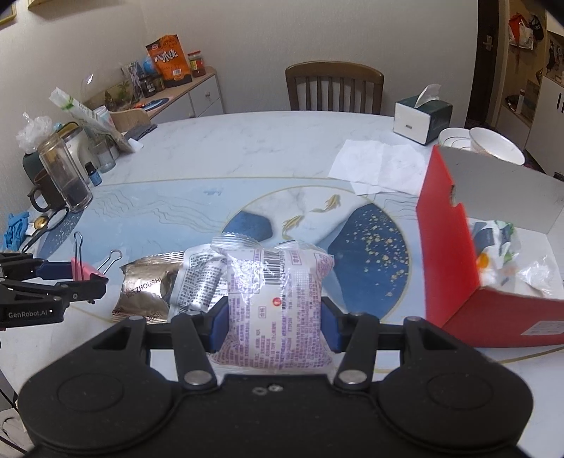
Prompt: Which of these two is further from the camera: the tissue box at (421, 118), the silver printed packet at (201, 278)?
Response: the tissue box

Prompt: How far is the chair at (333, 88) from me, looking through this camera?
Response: about 107.2 centimetres

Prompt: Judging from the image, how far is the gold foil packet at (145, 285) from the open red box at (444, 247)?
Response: about 30.9 centimetres

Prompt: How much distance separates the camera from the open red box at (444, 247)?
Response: about 21.7 centimetres

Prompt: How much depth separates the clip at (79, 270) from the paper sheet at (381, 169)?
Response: about 19.2 centimetres

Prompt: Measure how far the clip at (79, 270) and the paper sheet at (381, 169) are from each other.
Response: about 45.0 centimetres

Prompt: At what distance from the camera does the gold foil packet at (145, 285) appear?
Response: about 25.5 centimetres

